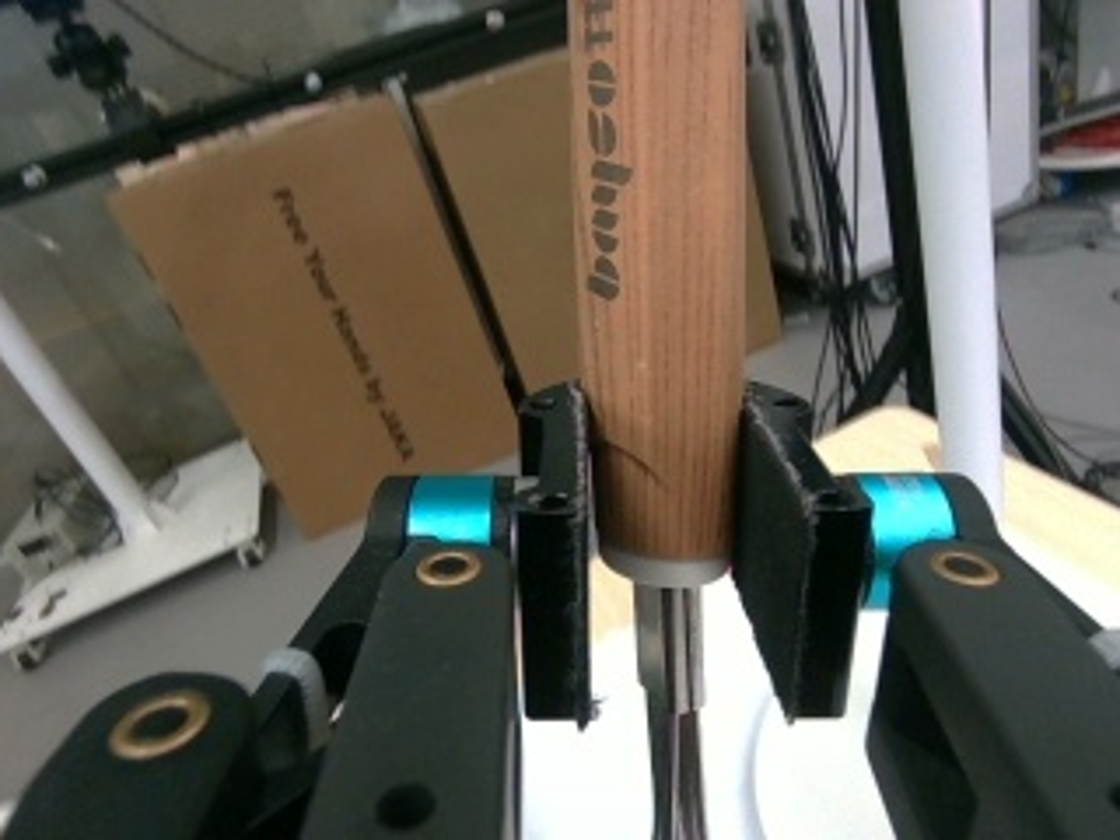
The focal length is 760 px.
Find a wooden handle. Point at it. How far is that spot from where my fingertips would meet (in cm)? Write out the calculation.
Where the fingertips would meet: at (642, 462), depth: about 11.2 cm
Wooden handle: at (656, 47), depth: about 8.4 cm
Forward = object depth - fingertip depth = 8.4 - 11.2 = -2.8 cm
Right of the fingertips: about -0.1 cm
Down from the fingertips: about -4.7 cm
Distance = sqrt(forward^2 + right^2 + down^2) = sqrt((-2.8)^2 + (-0.1)^2 + (-4.7)^2) = 5.5 cm
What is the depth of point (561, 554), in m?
0.078
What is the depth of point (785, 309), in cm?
230.5
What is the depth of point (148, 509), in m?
2.128
